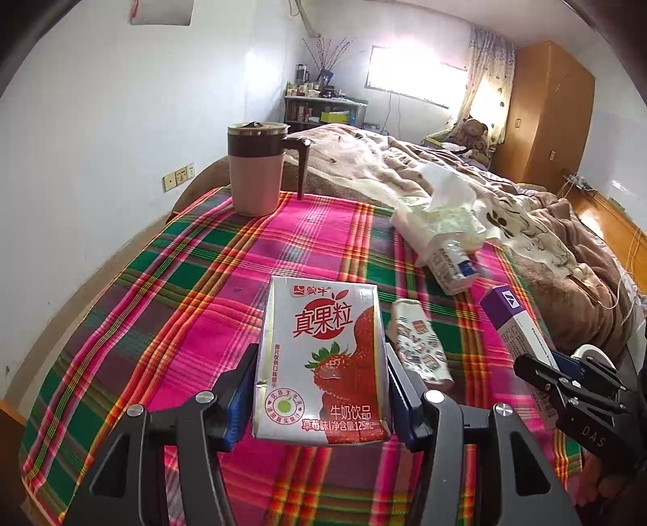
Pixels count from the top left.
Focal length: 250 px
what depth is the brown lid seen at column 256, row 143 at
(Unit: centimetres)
The brown lid seen at column 256, row 143 sits about 27.9 centimetres away.

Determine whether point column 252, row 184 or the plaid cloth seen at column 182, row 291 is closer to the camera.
The plaid cloth seen at column 182, row 291, it seems.

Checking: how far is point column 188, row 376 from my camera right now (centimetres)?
Around 16.6 centimetres.

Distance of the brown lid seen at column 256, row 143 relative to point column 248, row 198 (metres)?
roughly 0.084 metres

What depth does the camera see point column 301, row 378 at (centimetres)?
It's about 8.8 centimetres away.

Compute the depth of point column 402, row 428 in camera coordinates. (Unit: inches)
Around 2.9 inches.

